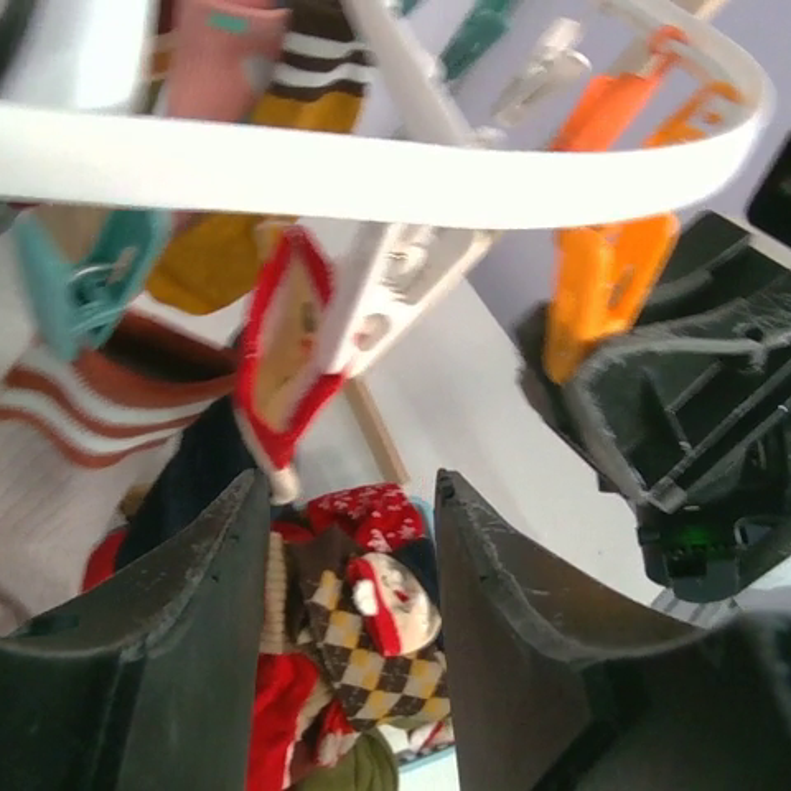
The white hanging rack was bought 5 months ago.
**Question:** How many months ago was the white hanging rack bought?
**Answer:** The white hanging rack was bought 5 months ago.

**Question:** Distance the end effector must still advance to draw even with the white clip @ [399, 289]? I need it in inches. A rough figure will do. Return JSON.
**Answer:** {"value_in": 3}

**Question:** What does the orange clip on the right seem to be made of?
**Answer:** It seems to be made of plastic.

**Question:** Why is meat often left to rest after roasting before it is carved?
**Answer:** Resting helps the meat hold on to more of its juices when it is cut.

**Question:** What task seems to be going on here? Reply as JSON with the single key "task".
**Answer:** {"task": "handling socks or similar small clothing items on a rack with clips"}

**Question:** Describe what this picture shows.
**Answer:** A wrist or gripper camera looks past dark gripper jaws at a white hanging rack with colored clips and clothing items, with a pile of patterned fabric items below and another black mechanical device on the right.

